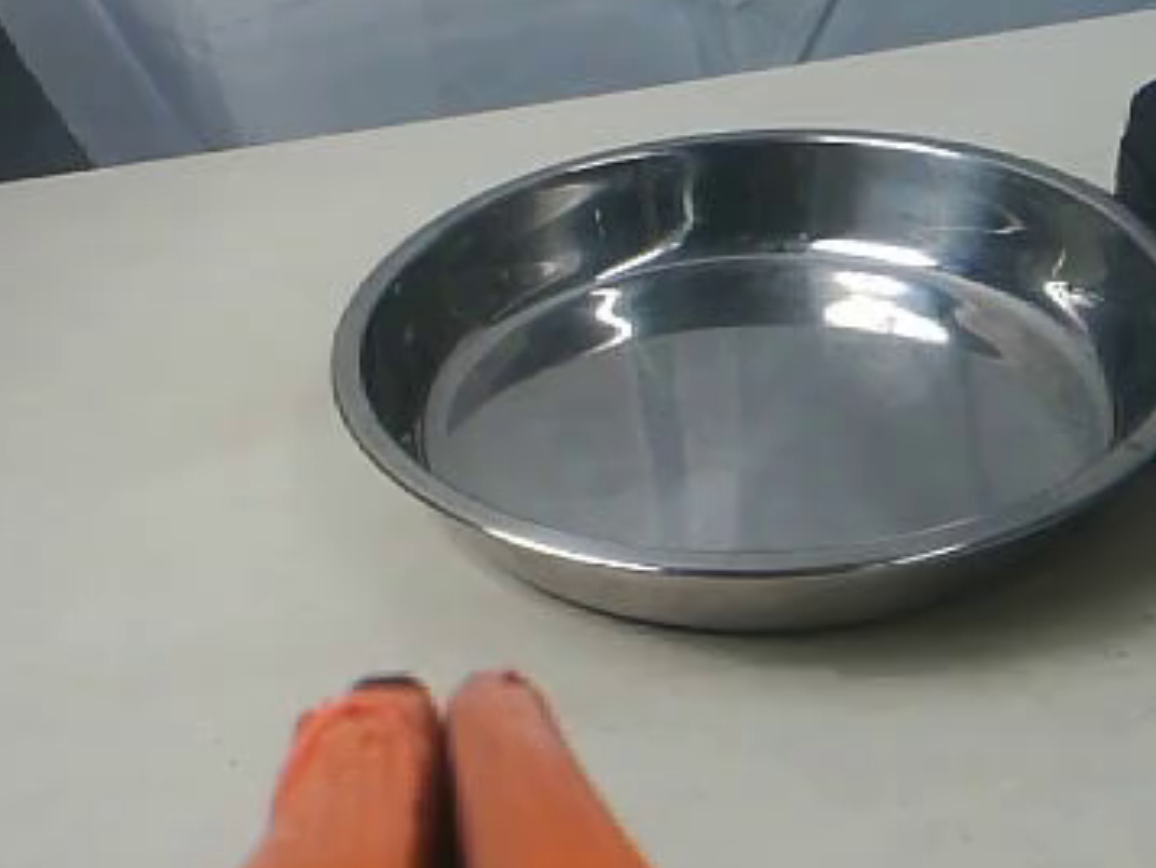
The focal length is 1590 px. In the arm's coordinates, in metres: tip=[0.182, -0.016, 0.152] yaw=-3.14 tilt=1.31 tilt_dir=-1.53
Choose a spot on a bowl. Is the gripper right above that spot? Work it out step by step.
Bowl: at (772, 361)
Going straight down, the gripper lands: below the picture
Error right in the picture ≈ 0.082 m
Error up in the picture ≈ 0.327 m
Picture right, in the arm's axes = (cos(yaw), sin(yaw)) = (cos(-3.14), sin(-3.14)) = (-1.000, -0.002)
Picture up, in the arm's axes = (-sin(yaw), cos(yaw)) = (0.002, -1.000)
Move = error right × picture right + error up × picture up = 0.082 × (-1.000, -0.002) + 0.327 × (0.002, -1.000) = (-0.081, -0.327) m
Target = tip + move = (0.182, -0.016) + (-0.081, -0.327) = (0.101, -0.343) m
Distance to move = √((-0.081)² + (-0.327)²) = 0.337 m
Lined up (within 0.02 m)? 0.337 ≥ 0.02, so no
